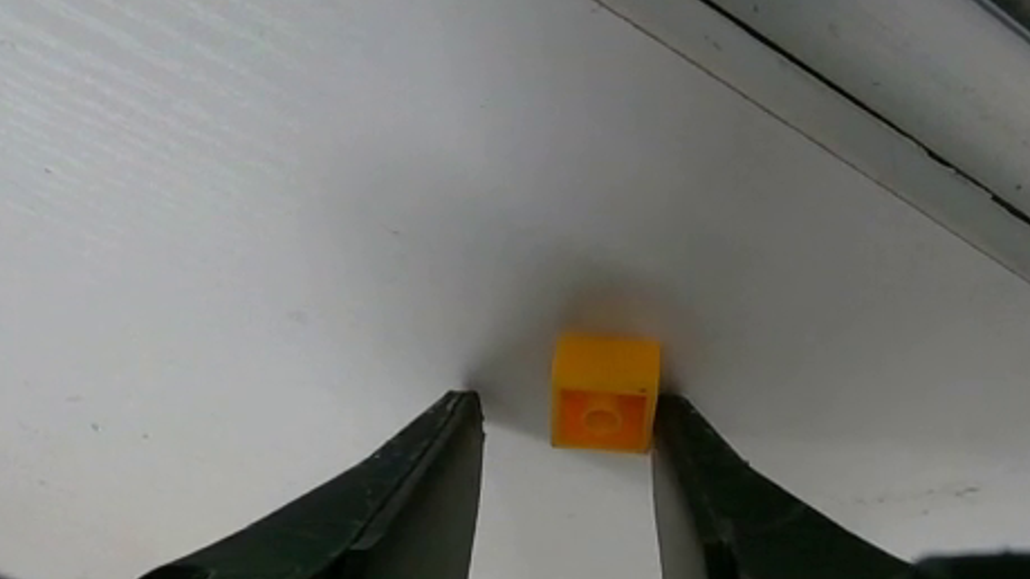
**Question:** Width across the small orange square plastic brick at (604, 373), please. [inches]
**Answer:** 0.6 inches

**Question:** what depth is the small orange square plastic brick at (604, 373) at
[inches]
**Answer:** 5.3 inches

